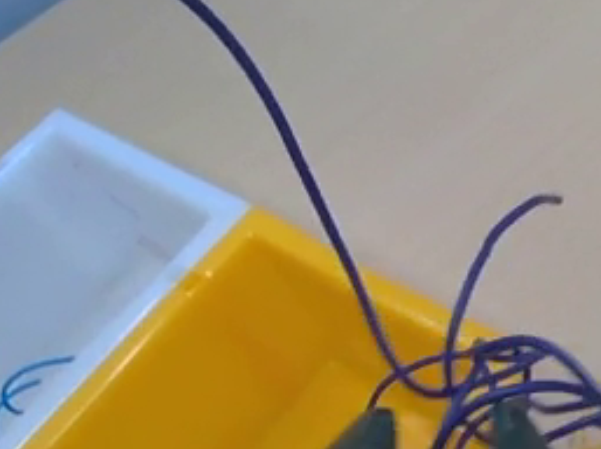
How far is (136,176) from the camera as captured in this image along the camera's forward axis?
36.1 centimetres

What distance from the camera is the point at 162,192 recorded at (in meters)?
0.351

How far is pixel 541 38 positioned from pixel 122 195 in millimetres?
213

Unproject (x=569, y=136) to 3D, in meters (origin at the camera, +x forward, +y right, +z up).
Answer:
(0.401, 0.118, 0.039)

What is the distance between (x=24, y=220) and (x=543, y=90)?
0.756 ft

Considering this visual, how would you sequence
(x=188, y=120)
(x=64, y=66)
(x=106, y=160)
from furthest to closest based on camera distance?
1. (x=64, y=66)
2. (x=188, y=120)
3. (x=106, y=160)

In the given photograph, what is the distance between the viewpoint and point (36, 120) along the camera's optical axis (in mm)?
551

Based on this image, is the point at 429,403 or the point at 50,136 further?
the point at 50,136

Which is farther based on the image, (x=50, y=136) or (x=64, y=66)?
(x=64, y=66)

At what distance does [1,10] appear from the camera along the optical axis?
2.180 ft

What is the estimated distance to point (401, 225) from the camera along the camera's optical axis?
0.402m

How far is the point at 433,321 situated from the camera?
26.8 centimetres

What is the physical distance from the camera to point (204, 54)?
537 millimetres

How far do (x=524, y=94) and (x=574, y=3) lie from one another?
67 millimetres

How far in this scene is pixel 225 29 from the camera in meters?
0.531

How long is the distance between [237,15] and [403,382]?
30.8 centimetres

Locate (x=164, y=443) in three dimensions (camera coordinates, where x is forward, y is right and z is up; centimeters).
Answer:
(31.7, -4.5, -7.3)

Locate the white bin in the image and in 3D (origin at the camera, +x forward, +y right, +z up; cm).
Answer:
(76, 239), at (40.0, -9.0, -0.7)
